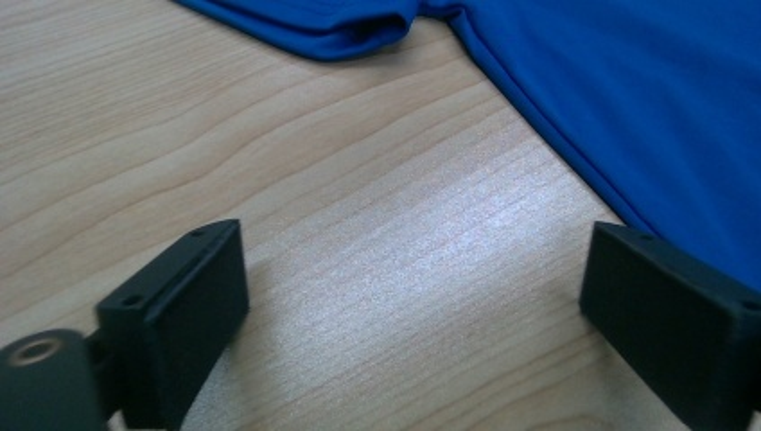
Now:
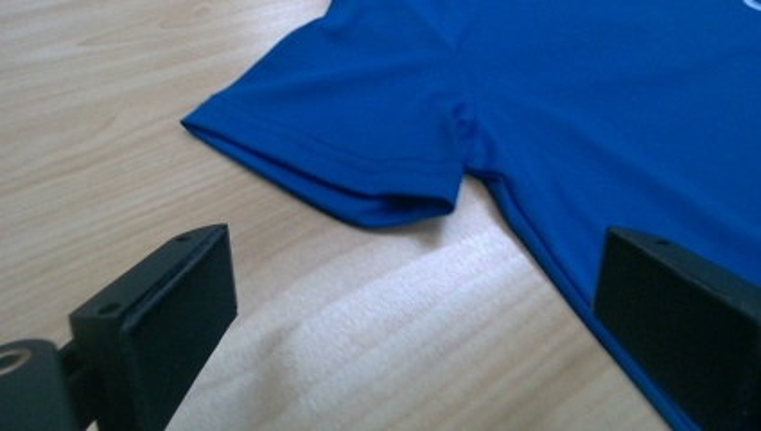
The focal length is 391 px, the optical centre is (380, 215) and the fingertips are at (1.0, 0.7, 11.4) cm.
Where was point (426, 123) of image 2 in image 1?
out of view
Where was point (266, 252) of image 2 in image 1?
[222, 84]
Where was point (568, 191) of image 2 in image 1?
[535, 27]
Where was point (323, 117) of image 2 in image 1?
out of view
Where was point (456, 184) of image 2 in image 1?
[411, 6]
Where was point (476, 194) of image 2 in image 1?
[438, 35]
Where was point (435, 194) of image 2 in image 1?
[388, 11]
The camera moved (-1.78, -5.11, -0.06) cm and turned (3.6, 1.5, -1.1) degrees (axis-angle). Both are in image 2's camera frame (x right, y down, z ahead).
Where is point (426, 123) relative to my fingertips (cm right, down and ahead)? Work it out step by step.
Match in image 1: out of view, so can't triangulate
Estimated depth ≈ 17.1 cm
Right of the camera = (x - centre x) * depth / focal length = (426 - 380) * 17.1 / 391 = 2.0 cm
Down from the camera = (y - centre y) * depth / focal length = (123 - 215) * 17.1 / 391 = -4.0 cm
From the fingertips = (right, down, depth) - fingertips = (2.0, -4.0, 17.1) - (1.0, 0.7, 11.4) = (1.0, -4.7, 5.7) cm
Between the fingers? no
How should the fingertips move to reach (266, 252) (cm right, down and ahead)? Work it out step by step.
Match in image 1: (222, 84)
Lens distortion: small
Corrected for the turn = (222, 84) rotated by (-3.6, -1.5, 1.1) degrees = (215, 106)
Disparity in y = 106 - 252 = -146 px
Pixels from centre = 106 - 215 = -109 px
Depth = (focal length * move down - pixels from centre * move ahead) / disparity = (391 * (-5.11) - (-109) * (-0.06)) / (-146) = (-1998.01 - 6.54) / (-146) = -2004.55 / (-146) = 13.7 cm
Right of the camera = (x - centre x) * depth / focal length = (266 - 380) * 13.7 / 391 = -4.0 cm
Down from the camera = (y - centre y) * depth / focal length = (252 - 215) * 13.7 / 391 = 1.3 cm
From the fingertips = (right, down, depth) - fingertips = (-4.0, 1.3, 13.7) - (1.0, 0.7, 11.4) = (-5.0, 0.6, 2.3) cm
Between the fingers? no
